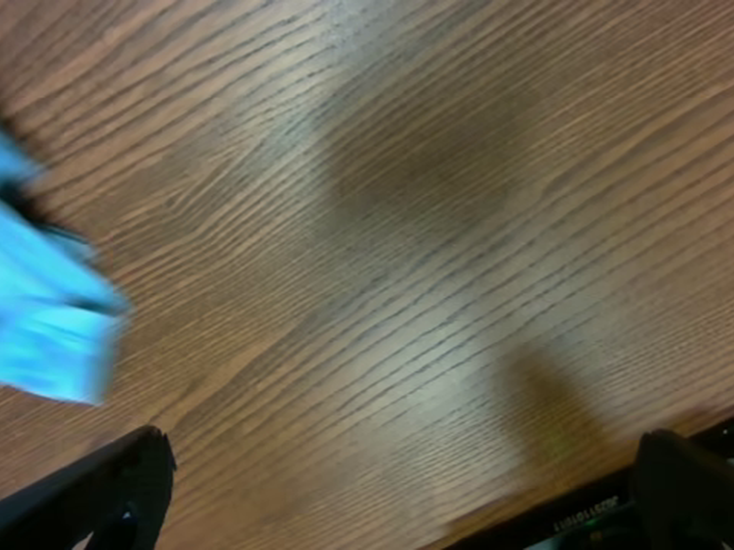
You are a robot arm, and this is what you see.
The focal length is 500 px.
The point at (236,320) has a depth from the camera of 28.2 cm.
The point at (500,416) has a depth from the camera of 30.3 cm.
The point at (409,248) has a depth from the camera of 26.2 cm.
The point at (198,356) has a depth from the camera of 29.2 cm.
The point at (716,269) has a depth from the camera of 26.0 cm.
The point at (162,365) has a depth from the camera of 29.5 cm.
